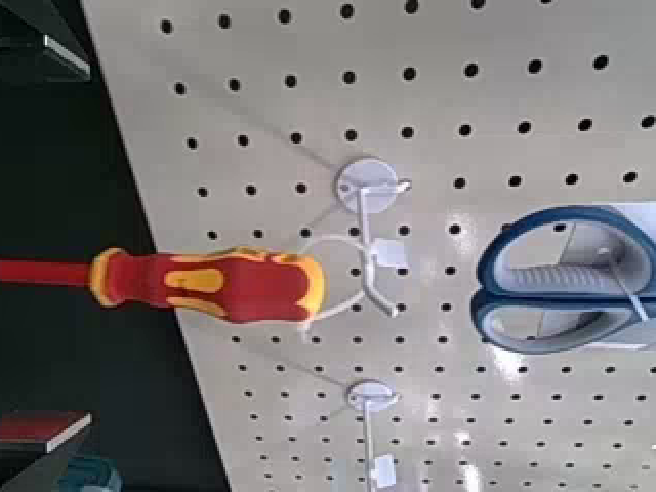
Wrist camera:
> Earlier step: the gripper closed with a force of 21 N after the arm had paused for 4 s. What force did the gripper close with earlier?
21 N
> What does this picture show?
It shows a screwdriver and a pair of scissors hanging on a pegboard with white hooks.
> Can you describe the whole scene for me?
A pale pegboard full of dark holes has white hooks fixed to it. A red and yellow screwdriver hangs from one hook by a white loop, and a pair of scissors with blue and grey handles is on the right. The area to the left of the board is dark, with a few partly visible objects at the edge.
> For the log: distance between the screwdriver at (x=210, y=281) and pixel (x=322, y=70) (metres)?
Around 0.117 m.
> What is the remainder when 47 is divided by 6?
The remainder is 5.
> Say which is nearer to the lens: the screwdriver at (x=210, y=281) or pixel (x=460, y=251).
The screwdriver at (x=210, y=281).
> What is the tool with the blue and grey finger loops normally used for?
It is normally used for cutting things such as paper or fabric.
